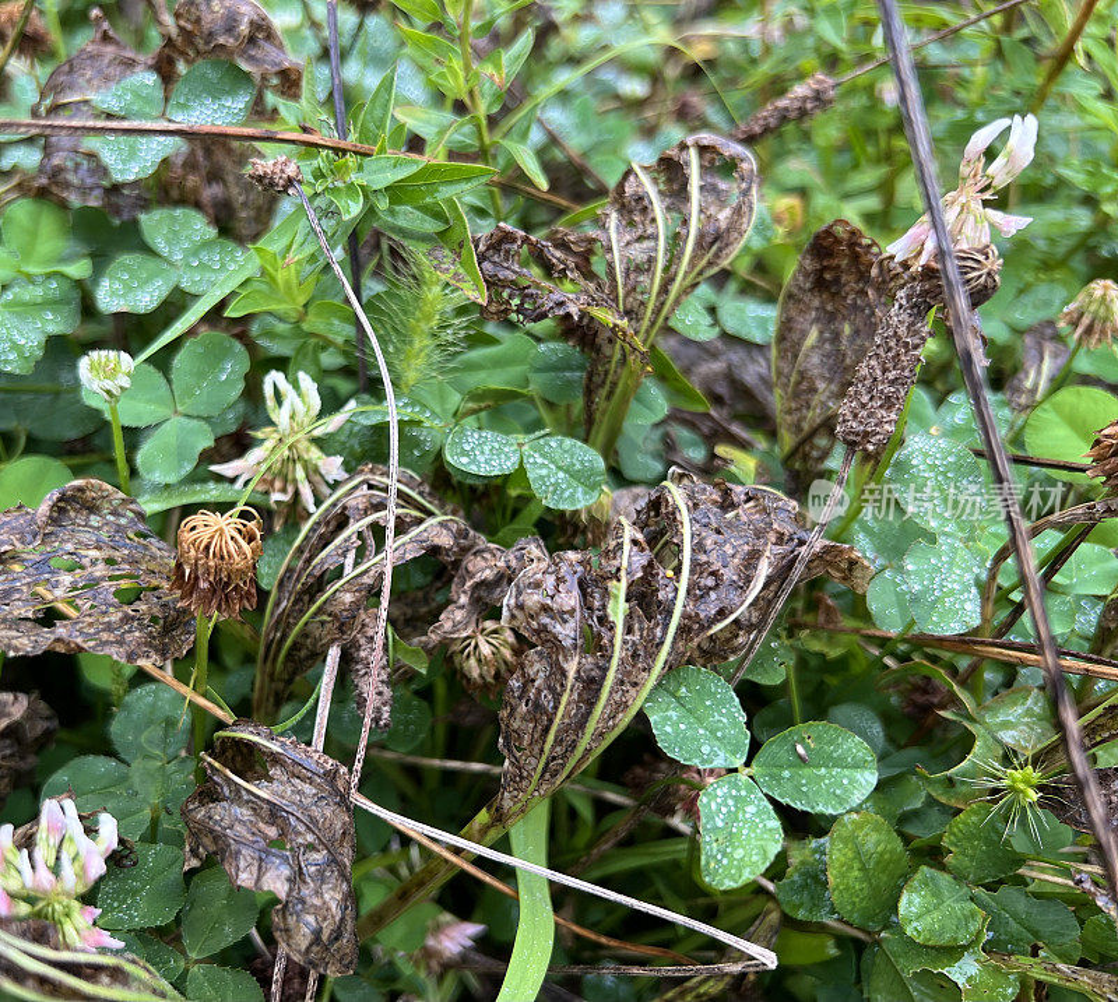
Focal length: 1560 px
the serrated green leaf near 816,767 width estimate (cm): 1.4
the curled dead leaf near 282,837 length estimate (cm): 4.0
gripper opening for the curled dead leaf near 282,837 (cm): 2.6
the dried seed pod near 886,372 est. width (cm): 0.9
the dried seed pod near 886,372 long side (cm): 3.0
